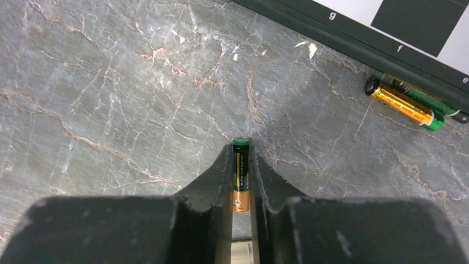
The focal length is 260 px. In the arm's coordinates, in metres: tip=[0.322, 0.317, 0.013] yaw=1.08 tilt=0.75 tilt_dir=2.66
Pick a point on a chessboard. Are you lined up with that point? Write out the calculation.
Chessboard: pixel (423, 18)
Where the gripper would land if it went straight down: (241, 147)
Gap right in the picture ≈ 0.085 m
Gap up in the picture ≈ 0.067 m
Picture right, in the arm's axes = (cos(yaw), sin(yaw)) = (cos(1.08), sin(1.08)) = (0.471, 0.882)
Picture up, in the arm's axes = (-sin(yaw), cos(yaw)) = (-0.882, 0.471)
Move = gap right × picture right + gap up × picture up = 0.085 × (0.471, 0.882) + 0.067 × (-0.882, 0.471) = (-0.019, 0.107) m
Target = tip + move = (0.322, 0.317) + (-0.019, 0.107) = (0.303, 0.424) m
Distance to move = √((-0.019)² + 0.107²) = 0.109 m
Lined up (within 0.02 m)? 0.109 ≥ 0.02, so no
